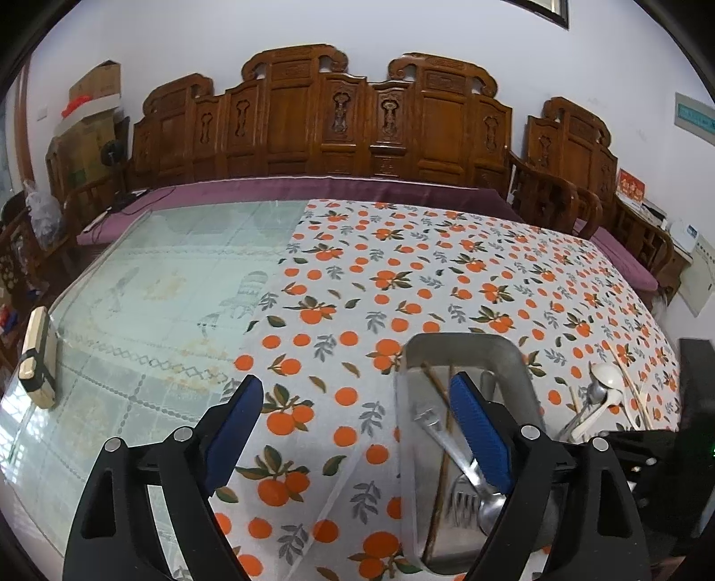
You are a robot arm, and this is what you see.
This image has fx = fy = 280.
i need the depth for the spot at column 338, row 187
Tell me briefly. 1.008 m, roughly.
Estimate the camera's range to the spot at column 251, row 293. Answer in a sentence. It's 0.368 m away.
Which is farther away in this picture, the spot at column 485, row 141 or the spot at column 541, row 237? Answer in a sentence. The spot at column 485, row 141, it's more distant.
